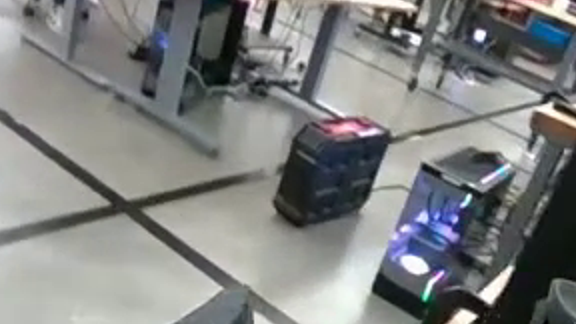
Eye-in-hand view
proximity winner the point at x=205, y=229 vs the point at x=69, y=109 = point at x=205, y=229
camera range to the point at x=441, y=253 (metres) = 2.10
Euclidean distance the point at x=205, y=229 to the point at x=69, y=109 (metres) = 0.98
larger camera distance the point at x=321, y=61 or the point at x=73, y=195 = point at x=321, y=61
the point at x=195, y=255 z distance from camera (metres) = 2.13
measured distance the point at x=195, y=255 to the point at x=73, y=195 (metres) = 0.49
